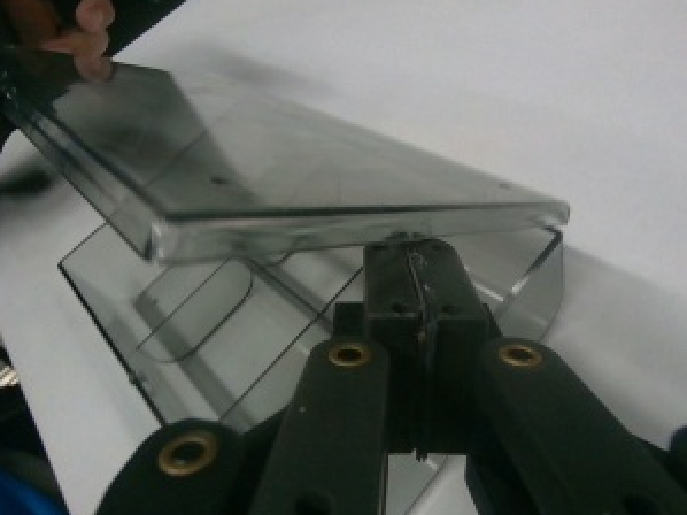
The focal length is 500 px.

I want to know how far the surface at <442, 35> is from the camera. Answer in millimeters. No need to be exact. The distance between the lens and the surface at <442, 35> is 307 mm.
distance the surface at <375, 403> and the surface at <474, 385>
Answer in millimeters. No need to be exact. The surface at <474, 385> lies at a distance from the surface at <375, 403> of about 18 mm.
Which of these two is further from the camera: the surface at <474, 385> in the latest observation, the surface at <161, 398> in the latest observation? Between the surface at <474, 385> in the latest observation and the surface at <161, 398> in the latest observation, the object deeper in the scene is the surface at <161, 398> in the latest observation.
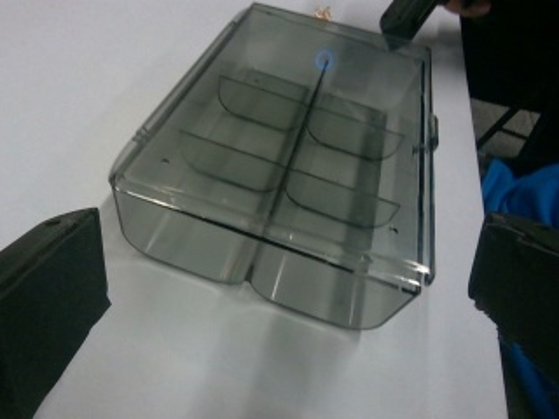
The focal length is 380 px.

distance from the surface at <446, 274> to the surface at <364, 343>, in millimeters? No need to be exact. The 3D distance between the surface at <446, 274> and the surface at <364, 343> comes to 66 mm.
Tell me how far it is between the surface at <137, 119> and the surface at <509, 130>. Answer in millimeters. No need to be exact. The 3D distance between the surface at <137, 119> and the surface at <509, 130> comes to 1232 mm.
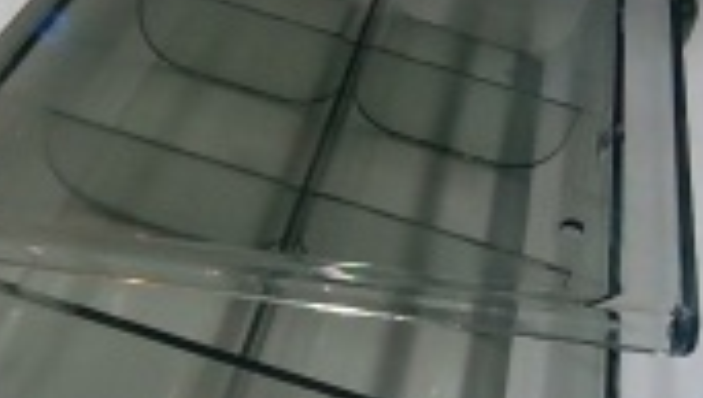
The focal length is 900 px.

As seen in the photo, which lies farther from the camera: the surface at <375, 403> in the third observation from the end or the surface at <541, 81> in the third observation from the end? Depth comparison of the surface at <375, 403> in the third observation from the end and the surface at <541, 81> in the third observation from the end: the farther is the surface at <541, 81> in the third observation from the end.
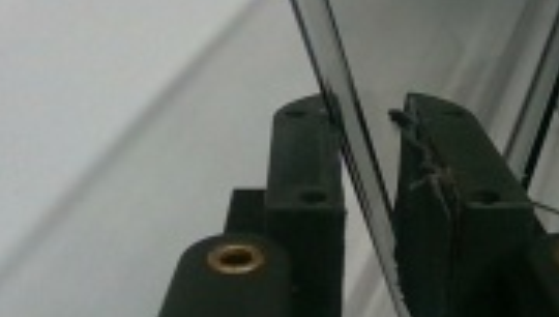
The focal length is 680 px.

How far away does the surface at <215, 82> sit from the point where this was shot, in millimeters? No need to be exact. The camera is separated from the surface at <215, 82> by 236 mm.
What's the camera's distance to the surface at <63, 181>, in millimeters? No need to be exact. In camera coordinates, the surface at <63, 181> has a depth of 207 mm.
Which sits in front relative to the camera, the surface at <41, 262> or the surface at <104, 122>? Of the surface at <41, 262> and the surface at <104, 122>, nearest the camera position is the surface at <41, 262>.
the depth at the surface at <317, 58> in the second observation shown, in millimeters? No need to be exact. The surface at <317, 58> in the second observation shown appears at a camera distance of 271 mm.
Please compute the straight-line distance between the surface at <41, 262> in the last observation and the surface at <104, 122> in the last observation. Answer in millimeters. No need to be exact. The vector from the surface at <41, 262> in the last observation to the surface at <104, 122> in the last observation has a length of 54 mm.
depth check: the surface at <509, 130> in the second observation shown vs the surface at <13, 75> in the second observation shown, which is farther As for the surface at <509, 130> in the second observation shown and the surface at <13, 75> in the second observation shown, the farther away is the surface at <509, 130> in the second observation shown.
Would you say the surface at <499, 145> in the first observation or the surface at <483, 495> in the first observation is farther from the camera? Of the surface at <499, 145> in the first observation and the surface at <483, 495> in the first observation, the one with the larger depth is the surface at <499, 145> in the first observation.
